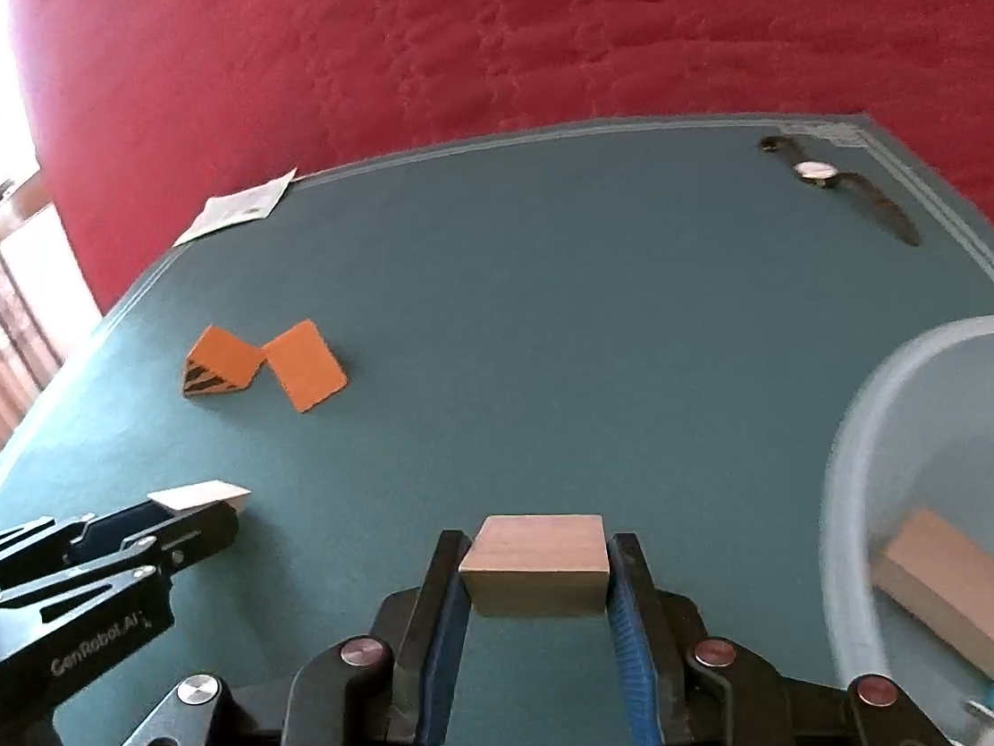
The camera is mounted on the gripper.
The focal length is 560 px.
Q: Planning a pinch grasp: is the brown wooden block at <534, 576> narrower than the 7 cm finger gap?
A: Yep.
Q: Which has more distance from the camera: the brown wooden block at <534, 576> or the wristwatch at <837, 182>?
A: The wristwatch.
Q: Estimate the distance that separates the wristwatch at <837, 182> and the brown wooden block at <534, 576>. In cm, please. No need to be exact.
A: About 36 cm.
